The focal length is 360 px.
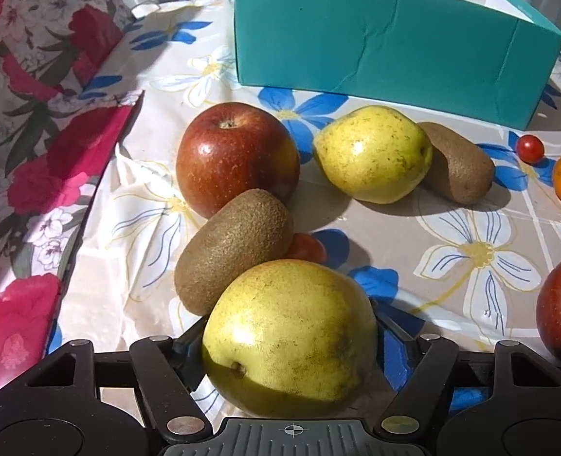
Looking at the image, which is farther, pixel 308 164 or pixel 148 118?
pixel 148 118

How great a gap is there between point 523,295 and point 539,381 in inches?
5.58

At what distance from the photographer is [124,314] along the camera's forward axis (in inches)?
6.94

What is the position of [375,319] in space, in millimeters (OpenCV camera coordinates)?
(34, 32, 124)

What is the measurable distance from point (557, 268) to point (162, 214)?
0.235 meters

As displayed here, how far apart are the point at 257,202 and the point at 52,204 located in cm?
16.4

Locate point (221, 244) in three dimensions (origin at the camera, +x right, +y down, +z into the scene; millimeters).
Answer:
(-25, 7, 152)

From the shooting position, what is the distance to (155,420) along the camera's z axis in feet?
0.204

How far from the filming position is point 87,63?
1.068 feet

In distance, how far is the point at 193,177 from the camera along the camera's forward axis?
0.595 feet

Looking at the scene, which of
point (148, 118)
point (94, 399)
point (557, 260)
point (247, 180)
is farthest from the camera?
point (148, 118)

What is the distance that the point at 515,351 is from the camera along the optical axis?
0.081m

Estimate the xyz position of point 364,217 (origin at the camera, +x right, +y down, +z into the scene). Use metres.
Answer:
(0.051, -0.006, 0.220)

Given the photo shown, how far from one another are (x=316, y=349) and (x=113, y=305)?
12.7 cm

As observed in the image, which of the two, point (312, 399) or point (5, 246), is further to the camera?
point (5, 246)

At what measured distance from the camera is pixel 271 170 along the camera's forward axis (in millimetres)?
187

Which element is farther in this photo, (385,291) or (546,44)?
(546,44)

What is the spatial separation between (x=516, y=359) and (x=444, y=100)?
0.888 feet

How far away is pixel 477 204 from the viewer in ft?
0.750

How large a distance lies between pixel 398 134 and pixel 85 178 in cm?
21.0

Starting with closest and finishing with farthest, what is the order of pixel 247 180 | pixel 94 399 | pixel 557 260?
pixel 94 399 < pixel 247 180 < pixel 557 260

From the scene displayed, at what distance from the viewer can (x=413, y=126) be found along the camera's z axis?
0.613ft

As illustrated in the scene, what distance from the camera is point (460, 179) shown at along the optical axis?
207mm
